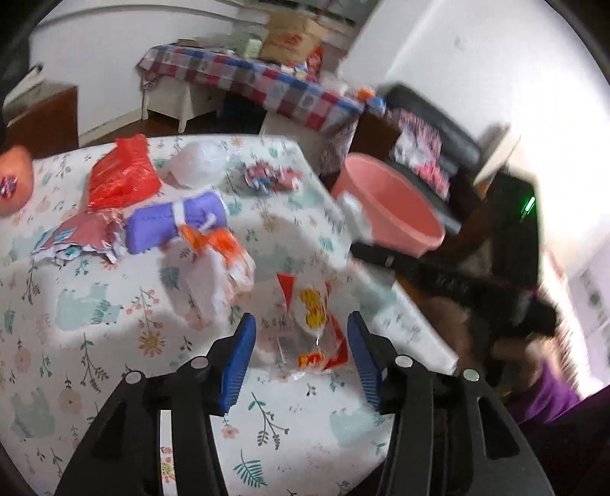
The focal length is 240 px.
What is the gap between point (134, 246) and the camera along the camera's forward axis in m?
0.166

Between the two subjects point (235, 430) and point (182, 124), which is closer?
point (235, 430)

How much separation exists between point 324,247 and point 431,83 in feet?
5.679

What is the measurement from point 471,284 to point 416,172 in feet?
4.063

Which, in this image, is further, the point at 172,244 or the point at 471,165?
the point at 471,165

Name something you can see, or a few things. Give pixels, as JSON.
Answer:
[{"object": "clear snack wrapper", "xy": [313, 332]}]

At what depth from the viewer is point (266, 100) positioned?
3.058ft

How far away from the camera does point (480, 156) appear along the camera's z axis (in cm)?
122.0

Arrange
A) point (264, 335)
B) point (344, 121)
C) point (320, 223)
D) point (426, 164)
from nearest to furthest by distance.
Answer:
point (264, 335) < point (320, 223) < point (344, 121) < point (426, 164)

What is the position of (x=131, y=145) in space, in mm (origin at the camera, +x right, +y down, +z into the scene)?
(-182, -120, 178)

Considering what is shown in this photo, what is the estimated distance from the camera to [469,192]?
1.058 m

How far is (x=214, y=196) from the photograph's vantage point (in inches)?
7.96

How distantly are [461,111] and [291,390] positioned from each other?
1945 mm

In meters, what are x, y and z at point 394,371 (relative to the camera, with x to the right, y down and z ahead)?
(0.033, 0.041, 0.074)

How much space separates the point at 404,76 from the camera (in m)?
1.165

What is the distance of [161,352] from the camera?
140 millimetres

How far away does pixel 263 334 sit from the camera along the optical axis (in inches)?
7.31

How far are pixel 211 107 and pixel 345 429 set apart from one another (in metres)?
1.777
